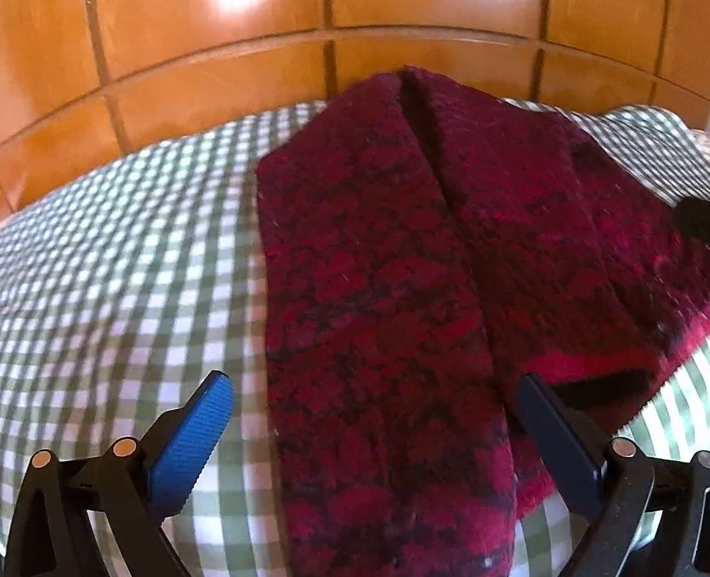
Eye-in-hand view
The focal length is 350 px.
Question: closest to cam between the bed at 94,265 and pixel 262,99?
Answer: bed at 94,265

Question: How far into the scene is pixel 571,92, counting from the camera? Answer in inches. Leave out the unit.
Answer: 21.3

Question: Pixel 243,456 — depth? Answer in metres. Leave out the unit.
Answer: 0.183

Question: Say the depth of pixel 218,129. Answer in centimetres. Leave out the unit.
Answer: 48.3

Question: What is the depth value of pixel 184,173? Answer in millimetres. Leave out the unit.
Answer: 409

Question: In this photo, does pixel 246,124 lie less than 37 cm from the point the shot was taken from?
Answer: no

